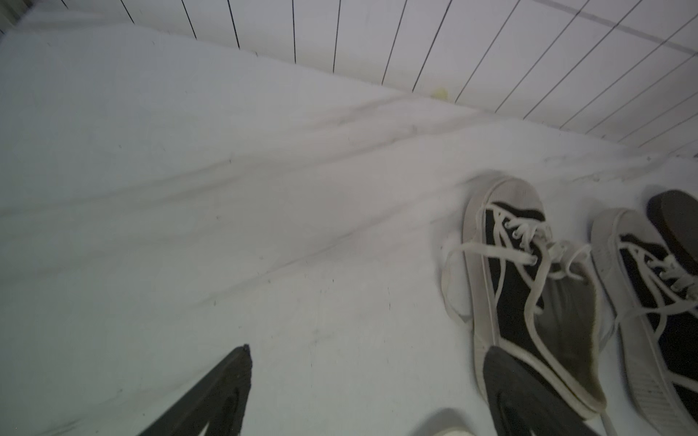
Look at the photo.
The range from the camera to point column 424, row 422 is 21.7 cm.
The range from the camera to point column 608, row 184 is 38.2 cm.
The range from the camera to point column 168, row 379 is 19.1 cm.
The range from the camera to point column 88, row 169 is 23.2 cm.
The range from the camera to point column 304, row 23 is 32.3 cm.
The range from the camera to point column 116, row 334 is 19.4 cm.
